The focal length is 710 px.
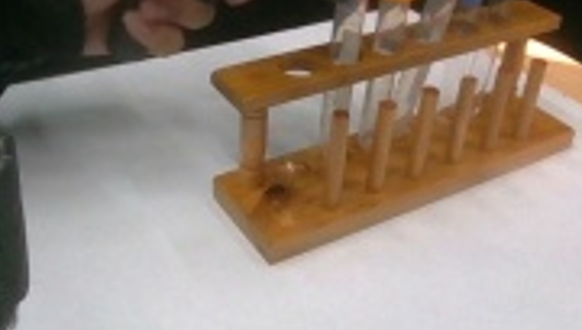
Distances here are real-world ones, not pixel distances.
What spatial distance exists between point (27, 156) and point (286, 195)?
0.170 metres

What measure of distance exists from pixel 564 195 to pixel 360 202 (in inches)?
5.30

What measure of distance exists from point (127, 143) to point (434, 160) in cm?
19.7

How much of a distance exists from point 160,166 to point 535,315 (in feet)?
0.763

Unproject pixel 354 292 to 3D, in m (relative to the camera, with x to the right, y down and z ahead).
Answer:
(0.032, 0.064, 0.359)

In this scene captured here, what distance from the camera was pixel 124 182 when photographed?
42.6 centimetres

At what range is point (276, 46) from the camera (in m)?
0.591

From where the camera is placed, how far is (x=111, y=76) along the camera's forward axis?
1.755 feet

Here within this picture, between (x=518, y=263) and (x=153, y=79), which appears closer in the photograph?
(x=518, y=263)

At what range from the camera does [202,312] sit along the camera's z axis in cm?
34.4

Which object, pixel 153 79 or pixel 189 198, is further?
pixel 153 79

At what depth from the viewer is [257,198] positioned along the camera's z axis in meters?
0.395

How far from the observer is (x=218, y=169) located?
441 millimetres

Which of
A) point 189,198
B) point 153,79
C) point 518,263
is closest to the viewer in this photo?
point 518,263

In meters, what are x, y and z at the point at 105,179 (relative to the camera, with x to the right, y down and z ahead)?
(-0.112, 0.008, 0.427)

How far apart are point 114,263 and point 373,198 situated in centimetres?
14.4

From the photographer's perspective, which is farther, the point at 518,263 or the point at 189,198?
the point at 189,198

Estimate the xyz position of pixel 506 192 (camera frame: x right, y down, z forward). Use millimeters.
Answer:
(133, 17, 435)

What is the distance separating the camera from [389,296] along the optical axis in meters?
0.359

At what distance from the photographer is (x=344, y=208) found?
1.281ft

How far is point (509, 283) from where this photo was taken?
1.213 ft

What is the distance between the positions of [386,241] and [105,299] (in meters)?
0.152

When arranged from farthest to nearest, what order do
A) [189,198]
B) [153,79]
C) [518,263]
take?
[153,79]
[189,198]
[518,263]
